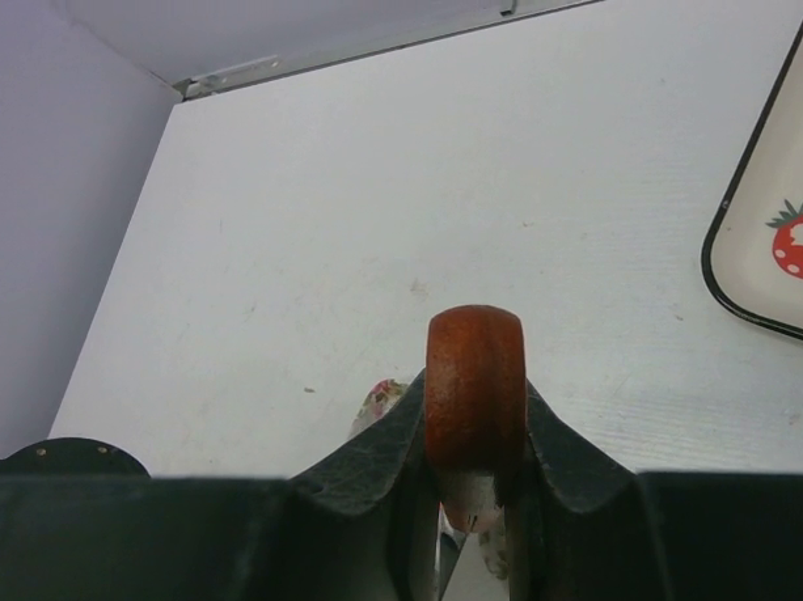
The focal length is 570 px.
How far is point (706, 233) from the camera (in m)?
0.35
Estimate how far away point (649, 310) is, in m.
0.37
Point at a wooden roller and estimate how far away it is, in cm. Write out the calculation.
Position in the image: (474, 380)
Endpoints: (426, 418), (525, 418)
Size in pixels = 525 - 426 = 99 px
Physical size: about 1.6 cm
Distance from the camera = focal length * physical size / size in pixels = 570 * 1.6 / 99 = 9.2 cm
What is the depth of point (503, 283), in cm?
42.8
